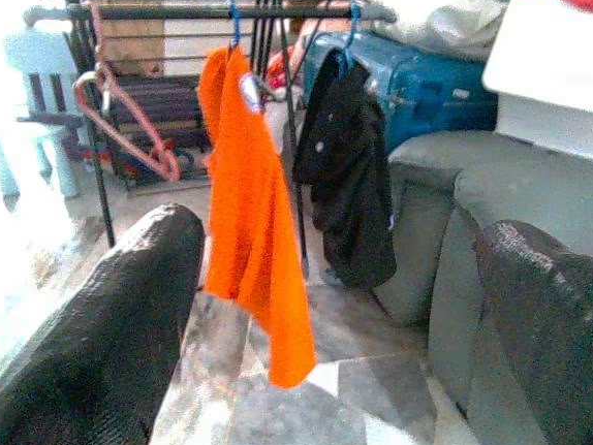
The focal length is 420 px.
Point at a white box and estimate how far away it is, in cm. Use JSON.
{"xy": [559, 66], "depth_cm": 81.7}
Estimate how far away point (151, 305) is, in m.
0.070
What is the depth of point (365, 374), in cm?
99.9
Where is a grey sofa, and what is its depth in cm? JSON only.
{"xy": [458, 230], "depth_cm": 81.3}
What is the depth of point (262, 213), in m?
0.609
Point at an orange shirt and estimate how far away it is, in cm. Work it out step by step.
Pixel: (249, 209)
Edge pixels: (213, 50), (271, 383)
Size in the image = sqrt((271 - 213)**2 + (383 - 50)**2) = 338 px
Actual size ~ 53.0 cm
Depth = focal length * actual size / size in the image = 420 * 53.0 / 338 = 65.9 cm
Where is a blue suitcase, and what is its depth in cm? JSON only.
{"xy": [425, 86], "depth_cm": 93.5}
